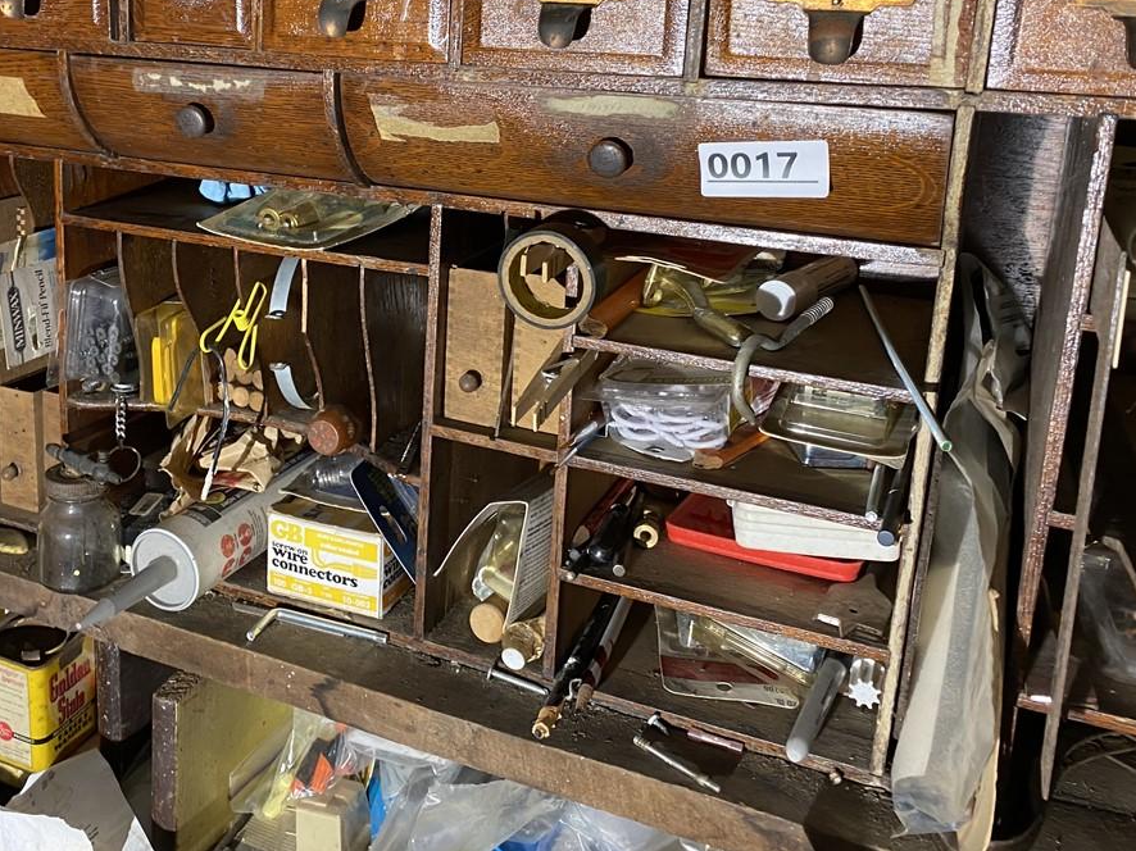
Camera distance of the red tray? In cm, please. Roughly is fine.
102 cm
